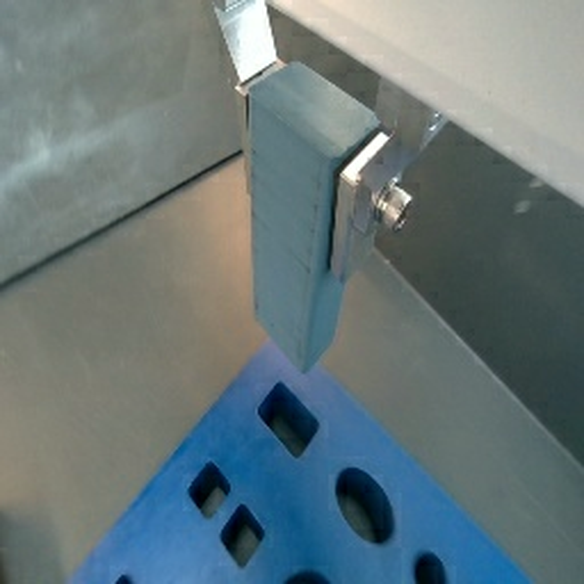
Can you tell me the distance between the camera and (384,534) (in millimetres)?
261

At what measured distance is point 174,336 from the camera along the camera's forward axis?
359mm

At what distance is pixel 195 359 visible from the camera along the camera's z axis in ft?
1.14

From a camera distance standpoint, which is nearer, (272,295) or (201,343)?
(272,295)

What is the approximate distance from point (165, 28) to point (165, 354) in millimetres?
314

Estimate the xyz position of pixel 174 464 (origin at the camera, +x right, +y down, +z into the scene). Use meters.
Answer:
(-0.080, 0.093, 0.254)

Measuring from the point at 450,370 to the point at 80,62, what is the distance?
479 mm

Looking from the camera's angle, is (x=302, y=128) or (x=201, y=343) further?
(x=201, y=343)

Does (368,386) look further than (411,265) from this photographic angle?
No

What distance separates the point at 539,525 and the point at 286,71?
34.0 cm

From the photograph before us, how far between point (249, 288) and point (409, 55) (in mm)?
328

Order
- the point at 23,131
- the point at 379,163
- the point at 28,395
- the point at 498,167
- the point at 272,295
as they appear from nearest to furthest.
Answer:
the point at 379,163, the point at 272,295, the point at 498,167, the point at 28,395, the point at 23,131

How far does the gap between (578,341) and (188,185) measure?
1.409 feet

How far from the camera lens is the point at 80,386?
1.080 ft

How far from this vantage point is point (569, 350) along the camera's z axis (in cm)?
29.8

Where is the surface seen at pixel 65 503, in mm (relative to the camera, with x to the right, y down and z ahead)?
(-177, 127, 282)

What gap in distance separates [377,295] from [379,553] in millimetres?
212

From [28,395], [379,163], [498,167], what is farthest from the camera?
[28,395]

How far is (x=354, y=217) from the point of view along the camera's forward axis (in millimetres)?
107

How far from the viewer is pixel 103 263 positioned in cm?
39.7

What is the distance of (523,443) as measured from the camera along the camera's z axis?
12.88 inches

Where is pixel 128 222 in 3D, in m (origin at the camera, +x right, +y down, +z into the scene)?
(-0.189, -0.063, 0.429)

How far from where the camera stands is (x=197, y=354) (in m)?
0.35
